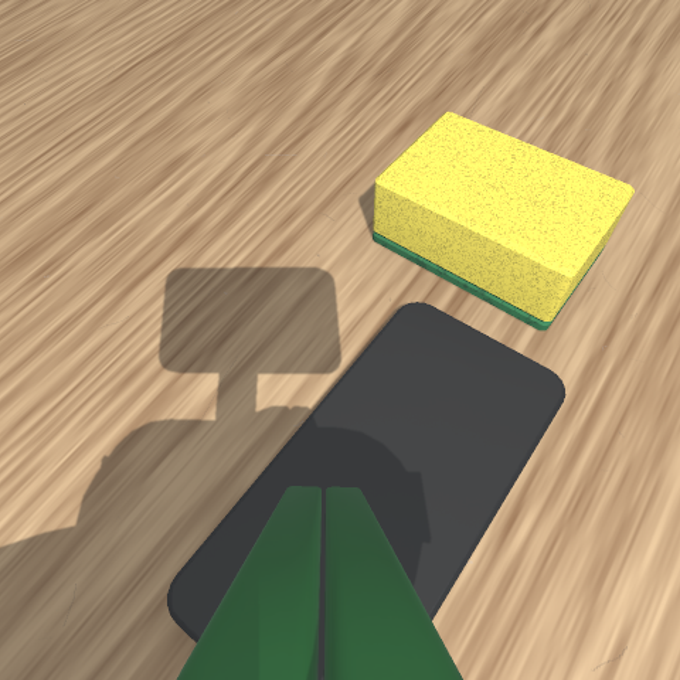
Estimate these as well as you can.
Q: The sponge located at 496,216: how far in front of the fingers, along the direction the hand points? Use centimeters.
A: 13.0 centimeters
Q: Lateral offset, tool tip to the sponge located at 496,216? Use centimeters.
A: right: 6.8 centimeters
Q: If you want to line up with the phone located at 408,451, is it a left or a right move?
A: right
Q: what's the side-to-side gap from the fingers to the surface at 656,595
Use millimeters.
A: right: 109 millimeters
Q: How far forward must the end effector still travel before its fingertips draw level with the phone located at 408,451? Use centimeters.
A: 8.9 centimeters
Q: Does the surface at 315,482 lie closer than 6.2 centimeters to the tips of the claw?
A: no
